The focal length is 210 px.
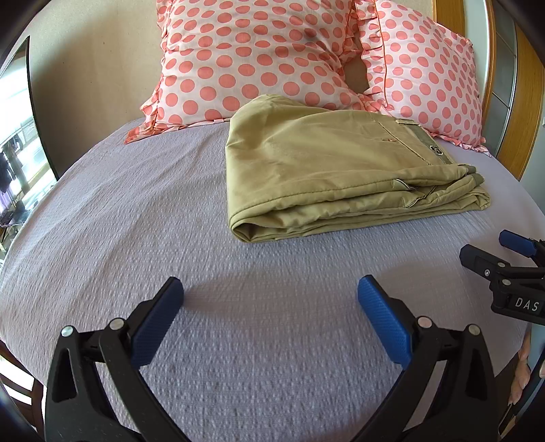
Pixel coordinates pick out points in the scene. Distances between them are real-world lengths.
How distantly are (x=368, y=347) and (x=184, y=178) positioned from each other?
0.649 ft

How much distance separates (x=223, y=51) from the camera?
0.886ft

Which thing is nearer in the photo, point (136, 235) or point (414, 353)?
point (414, 353)

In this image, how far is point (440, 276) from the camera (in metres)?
0.11

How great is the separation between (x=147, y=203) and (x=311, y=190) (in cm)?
13.9

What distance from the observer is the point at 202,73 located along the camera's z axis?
275mm

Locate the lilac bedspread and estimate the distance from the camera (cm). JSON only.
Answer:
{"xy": [136, 211], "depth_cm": 15.4}

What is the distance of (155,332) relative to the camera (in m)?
0.07

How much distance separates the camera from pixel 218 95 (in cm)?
29.1

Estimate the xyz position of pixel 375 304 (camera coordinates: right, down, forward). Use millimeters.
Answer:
(49, 39, 85)

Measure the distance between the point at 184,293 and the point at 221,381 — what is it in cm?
5.4

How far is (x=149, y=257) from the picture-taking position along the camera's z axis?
0.402 feet

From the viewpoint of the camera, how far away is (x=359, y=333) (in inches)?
3.61

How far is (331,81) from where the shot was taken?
1.051 ft

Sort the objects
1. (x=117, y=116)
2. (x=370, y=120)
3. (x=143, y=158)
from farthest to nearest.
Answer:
(x=117, y=116) > (x=370, y=120) > (x=143, y=158)

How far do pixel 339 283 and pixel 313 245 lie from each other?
0.102ft

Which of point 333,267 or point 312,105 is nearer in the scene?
point 333,267

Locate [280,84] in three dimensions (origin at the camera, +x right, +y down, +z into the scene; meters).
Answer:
(0.015, -0.237, 0.301)
